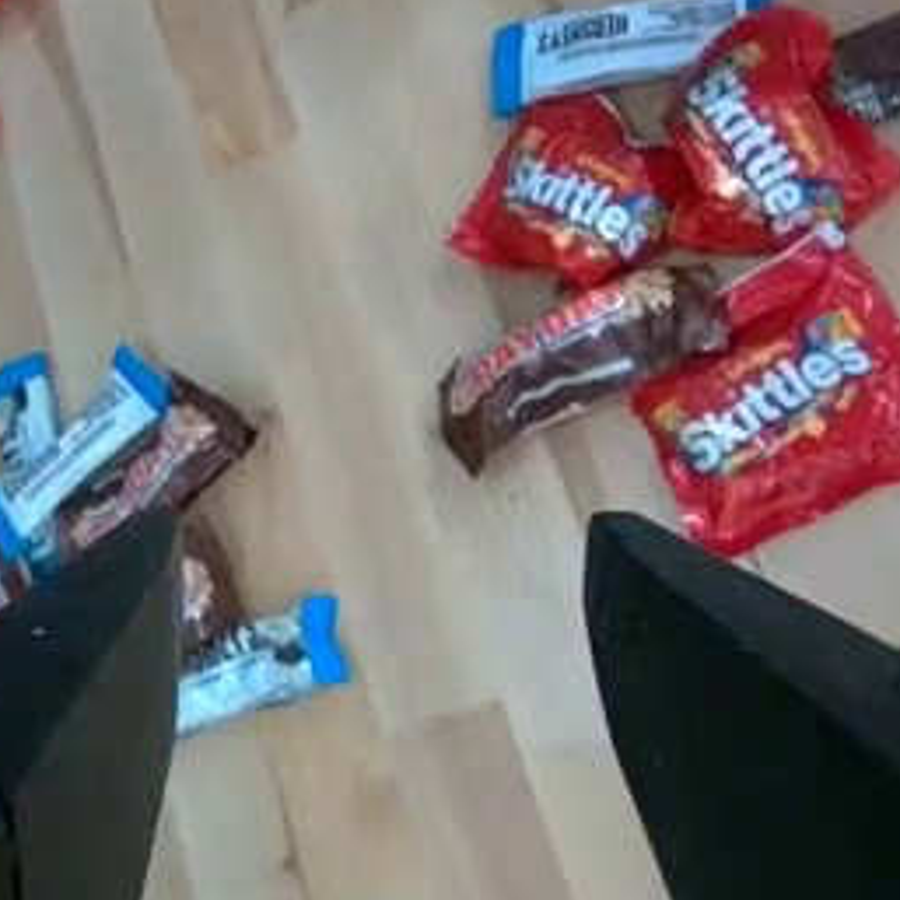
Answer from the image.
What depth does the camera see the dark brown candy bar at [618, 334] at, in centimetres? The camera is 34.4 cm from the dark brown candy bar at [618, 334].
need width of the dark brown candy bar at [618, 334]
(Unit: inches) The dark brown candy bar at [618, 334]: about 1.2 in.
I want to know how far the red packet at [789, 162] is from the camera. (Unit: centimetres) 32.1 cm from the camera.
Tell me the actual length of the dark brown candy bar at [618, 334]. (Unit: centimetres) I'd say 9.0 cm.
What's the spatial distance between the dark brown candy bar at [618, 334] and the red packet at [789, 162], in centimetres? It's about 6.8 cm.
